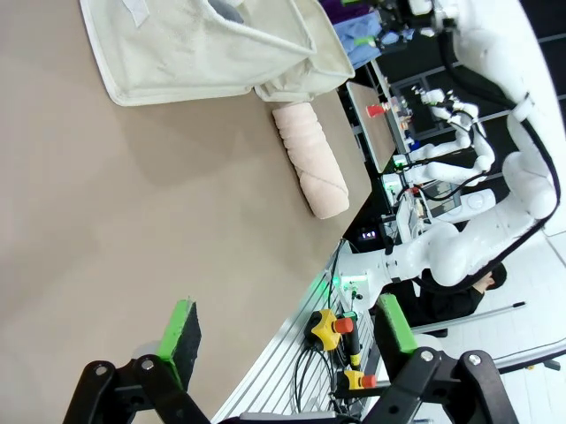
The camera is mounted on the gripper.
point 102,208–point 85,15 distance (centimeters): 21.2
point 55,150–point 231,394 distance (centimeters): 29.3
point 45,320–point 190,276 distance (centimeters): 15.5
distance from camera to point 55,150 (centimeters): 21.0
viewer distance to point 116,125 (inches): 10.6
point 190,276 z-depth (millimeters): 309
